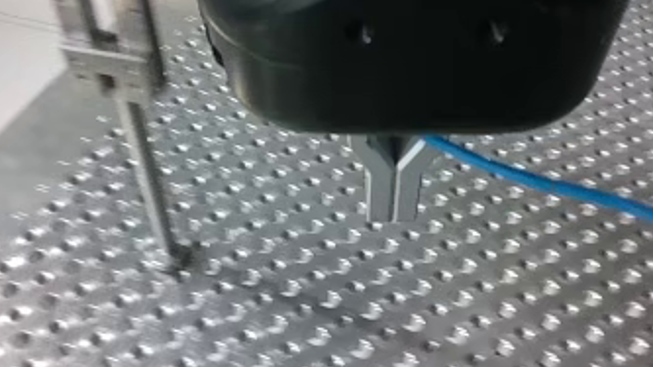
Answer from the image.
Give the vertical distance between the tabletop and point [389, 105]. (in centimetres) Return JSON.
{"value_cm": 18.2}
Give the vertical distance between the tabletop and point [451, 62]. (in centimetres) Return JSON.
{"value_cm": 19.1}
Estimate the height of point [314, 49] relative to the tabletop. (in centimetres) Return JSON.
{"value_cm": 19.2}
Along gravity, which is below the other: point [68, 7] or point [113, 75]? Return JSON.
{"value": "point [113, 75]"}
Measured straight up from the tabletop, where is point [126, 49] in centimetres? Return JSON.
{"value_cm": 12.3}
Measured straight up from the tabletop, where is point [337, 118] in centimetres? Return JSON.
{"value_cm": 17.8}
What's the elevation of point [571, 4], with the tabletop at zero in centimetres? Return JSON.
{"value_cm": 20.1}
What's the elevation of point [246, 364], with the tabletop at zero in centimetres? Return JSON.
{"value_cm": 0.0}
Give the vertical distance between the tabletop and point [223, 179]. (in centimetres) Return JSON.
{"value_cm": 0.0}
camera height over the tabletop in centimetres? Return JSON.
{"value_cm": 24.1}
